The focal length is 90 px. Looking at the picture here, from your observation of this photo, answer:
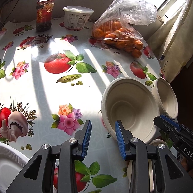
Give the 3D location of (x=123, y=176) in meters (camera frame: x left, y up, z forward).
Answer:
(-0.056, -0.172, 0.134)

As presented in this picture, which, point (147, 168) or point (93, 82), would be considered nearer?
point (147, 168)

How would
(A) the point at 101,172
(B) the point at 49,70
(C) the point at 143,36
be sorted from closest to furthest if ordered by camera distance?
1. (A) the point at 101,172
2. (B) the point at 49,70
3. (C) the point at 143,36

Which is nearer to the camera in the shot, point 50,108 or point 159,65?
point 50,108

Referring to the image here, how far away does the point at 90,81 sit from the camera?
203mm

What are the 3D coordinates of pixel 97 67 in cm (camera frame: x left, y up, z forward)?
(-0.1, 7.6, 22.7)

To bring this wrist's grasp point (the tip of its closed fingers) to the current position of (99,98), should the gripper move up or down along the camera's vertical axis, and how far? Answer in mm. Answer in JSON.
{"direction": "up", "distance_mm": 35}

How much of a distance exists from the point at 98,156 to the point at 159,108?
0.600ft

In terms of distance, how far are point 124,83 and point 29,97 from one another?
192mm

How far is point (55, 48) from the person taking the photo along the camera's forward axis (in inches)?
8.40

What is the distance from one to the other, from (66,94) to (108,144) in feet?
0.42

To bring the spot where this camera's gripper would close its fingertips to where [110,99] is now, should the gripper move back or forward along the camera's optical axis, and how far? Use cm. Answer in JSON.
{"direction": "forward", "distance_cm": 3.7}

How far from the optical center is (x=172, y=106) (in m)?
0.22

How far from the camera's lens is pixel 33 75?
6.55 inches

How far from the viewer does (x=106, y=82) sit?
8.47 inches

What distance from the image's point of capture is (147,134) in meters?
0.15

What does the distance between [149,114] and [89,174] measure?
0.572 ft

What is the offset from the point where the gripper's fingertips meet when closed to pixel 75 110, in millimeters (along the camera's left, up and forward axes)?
(48, 14, 39)

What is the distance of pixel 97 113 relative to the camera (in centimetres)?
17.7

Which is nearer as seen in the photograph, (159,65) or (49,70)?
(49,70)

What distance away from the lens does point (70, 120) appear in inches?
6.17

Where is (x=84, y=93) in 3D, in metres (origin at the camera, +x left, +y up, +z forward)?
(0.025, 0.006, 0.187)

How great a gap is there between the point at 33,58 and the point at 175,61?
2.015ft

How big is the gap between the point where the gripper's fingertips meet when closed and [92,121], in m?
0.04

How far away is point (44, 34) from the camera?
231 millimetres

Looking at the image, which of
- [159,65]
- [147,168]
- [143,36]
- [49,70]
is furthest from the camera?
[143,36]

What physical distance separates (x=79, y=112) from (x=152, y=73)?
31.1cm
